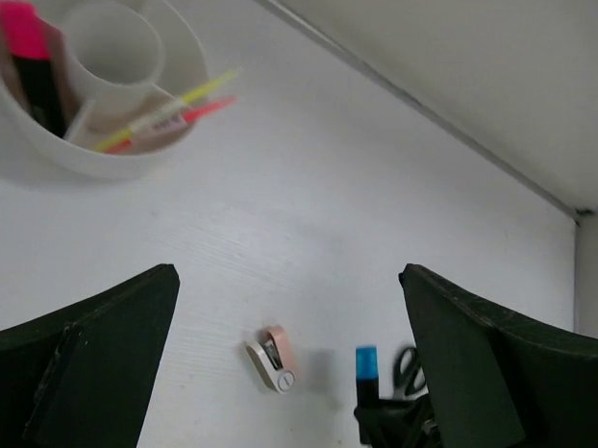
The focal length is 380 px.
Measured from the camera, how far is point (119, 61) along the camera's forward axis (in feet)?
0.98

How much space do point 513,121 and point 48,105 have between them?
2.111 feet

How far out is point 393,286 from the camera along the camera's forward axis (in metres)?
0.52

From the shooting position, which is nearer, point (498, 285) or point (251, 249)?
point (251, 249)

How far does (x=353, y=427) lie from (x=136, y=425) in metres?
0.41

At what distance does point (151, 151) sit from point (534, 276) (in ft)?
2.37

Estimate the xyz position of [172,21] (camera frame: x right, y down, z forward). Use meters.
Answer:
(-0.106, -0.170, 0.317)

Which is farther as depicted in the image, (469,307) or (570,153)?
(570,153)

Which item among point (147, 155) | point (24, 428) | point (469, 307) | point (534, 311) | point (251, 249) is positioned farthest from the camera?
point (534, 311)

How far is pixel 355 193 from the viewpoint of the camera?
20.11 inches

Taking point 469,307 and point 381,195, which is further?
point 381,195

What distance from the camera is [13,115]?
282 mm

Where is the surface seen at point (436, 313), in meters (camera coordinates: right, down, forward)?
(0.042, 0.027, 0.113)

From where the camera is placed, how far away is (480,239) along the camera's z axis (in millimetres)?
641

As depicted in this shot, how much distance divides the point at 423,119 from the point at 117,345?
1.967 ft

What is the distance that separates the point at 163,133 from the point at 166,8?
10.8 centimetres

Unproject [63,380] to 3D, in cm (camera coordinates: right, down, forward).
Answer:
(-5.0, 3.4, 8.0)

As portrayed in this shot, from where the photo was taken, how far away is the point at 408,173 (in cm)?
57.0

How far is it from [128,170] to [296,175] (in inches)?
8.06

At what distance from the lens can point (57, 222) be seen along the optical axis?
330mm

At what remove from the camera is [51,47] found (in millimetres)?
263

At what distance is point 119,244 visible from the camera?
35.3cm

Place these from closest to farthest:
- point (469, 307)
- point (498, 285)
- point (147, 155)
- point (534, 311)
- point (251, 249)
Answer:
point (469, 307)
point (147, 155)
point (251, 249)
point (498, 285)
point (534, 311)
